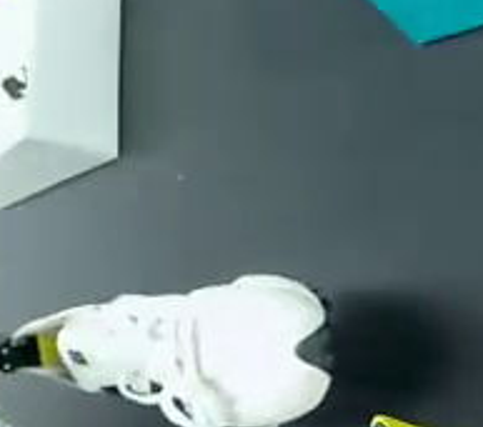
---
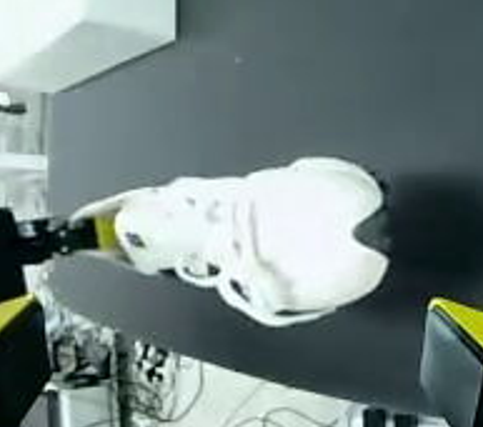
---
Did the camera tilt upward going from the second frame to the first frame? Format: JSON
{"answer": "yes"}
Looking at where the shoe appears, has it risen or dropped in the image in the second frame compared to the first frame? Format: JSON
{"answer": "risen"}
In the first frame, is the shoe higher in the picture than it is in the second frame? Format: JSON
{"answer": "no"}
